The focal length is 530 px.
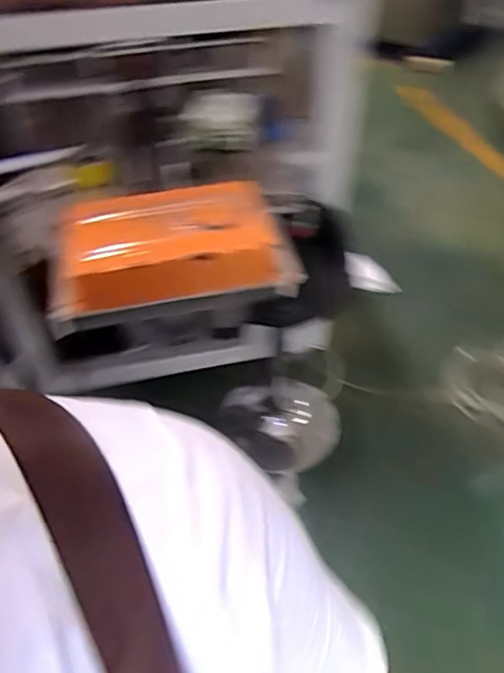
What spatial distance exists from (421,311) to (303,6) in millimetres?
1279

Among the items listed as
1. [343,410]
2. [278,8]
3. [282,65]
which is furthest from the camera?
[343,410]

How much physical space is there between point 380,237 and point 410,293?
0.336 meters

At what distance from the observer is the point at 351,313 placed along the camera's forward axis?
7.074 feet

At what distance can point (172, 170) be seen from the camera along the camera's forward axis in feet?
3.807

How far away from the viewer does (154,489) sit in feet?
0.728

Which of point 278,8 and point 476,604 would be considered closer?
point 278,8

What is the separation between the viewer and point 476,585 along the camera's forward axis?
1.465 metres

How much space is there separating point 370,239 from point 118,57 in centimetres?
162.1

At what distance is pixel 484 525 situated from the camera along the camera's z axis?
4.997ft

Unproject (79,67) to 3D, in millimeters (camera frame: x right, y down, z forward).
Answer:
(-391, -608, 1198)

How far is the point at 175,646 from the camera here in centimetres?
21.9

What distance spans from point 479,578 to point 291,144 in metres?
1.289

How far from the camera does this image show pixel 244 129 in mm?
1192

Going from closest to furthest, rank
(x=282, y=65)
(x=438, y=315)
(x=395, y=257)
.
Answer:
(x=282, y=65) → (x=438, y=315) → (x=395, y=257)

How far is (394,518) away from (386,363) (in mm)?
584

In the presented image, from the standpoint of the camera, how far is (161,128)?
1171 millimetres

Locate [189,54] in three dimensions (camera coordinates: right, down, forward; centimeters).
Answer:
(-14.6, -65.7, 123.4)

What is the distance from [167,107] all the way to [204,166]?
0.151 metres

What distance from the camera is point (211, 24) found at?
1.102 meters

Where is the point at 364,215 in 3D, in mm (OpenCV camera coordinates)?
(553, -592, 2601)

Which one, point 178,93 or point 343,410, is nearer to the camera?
point 178,93

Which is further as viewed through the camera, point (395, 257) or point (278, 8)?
point (395, 257)
